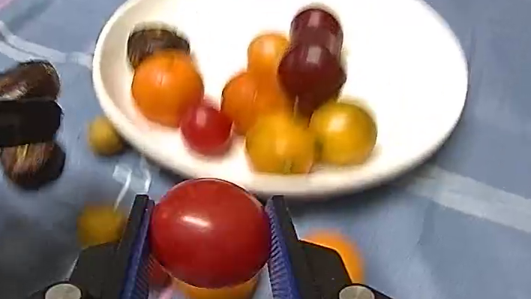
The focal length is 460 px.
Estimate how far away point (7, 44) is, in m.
0.39
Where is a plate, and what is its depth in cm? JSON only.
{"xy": [404, 47], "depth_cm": 32.8}
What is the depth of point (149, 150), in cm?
23.9
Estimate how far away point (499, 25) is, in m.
0.37
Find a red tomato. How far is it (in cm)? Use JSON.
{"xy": [209, 231], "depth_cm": 10.3}
